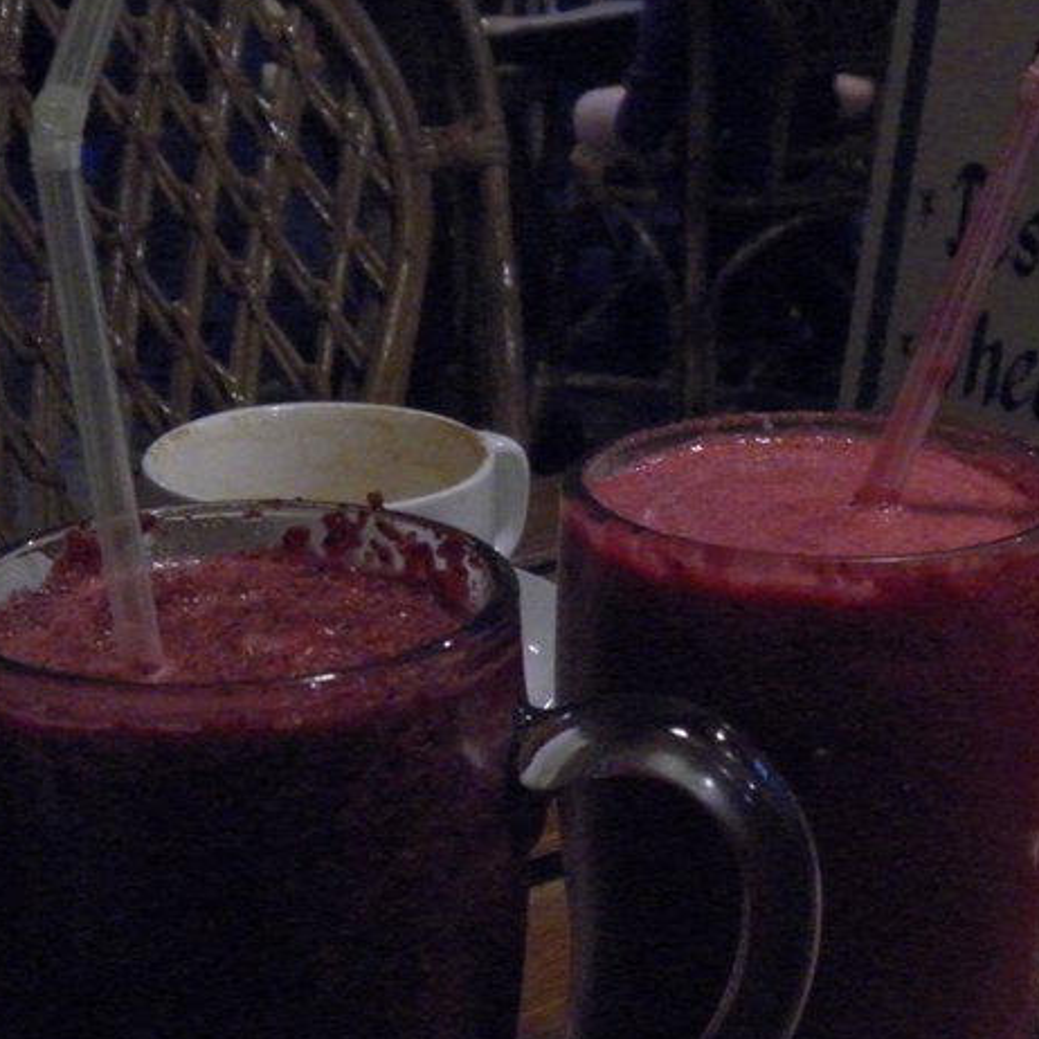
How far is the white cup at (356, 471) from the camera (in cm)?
61.2
